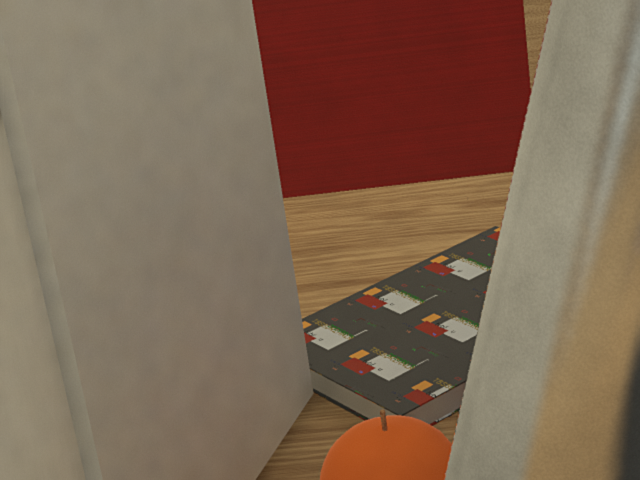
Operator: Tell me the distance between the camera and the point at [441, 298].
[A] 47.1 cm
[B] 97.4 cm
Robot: B
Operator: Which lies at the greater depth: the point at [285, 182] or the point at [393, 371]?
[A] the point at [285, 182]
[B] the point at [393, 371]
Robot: A
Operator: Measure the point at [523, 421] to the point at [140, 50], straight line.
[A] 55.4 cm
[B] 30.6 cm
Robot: B
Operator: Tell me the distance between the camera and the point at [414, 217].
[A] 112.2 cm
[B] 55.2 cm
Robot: A
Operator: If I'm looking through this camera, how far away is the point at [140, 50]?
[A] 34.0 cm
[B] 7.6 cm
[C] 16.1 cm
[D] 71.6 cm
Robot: D
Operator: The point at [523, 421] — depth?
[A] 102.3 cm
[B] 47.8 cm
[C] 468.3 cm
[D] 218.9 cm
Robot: B
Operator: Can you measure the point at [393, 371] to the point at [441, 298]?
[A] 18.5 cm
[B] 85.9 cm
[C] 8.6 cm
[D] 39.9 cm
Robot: C
